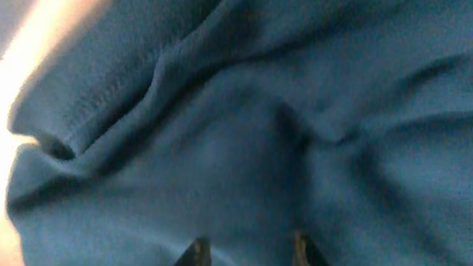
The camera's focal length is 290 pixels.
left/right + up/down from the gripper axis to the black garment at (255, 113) Right 0.8 centimetres, up 2.2 centimetres
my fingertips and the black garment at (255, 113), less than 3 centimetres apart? Nope
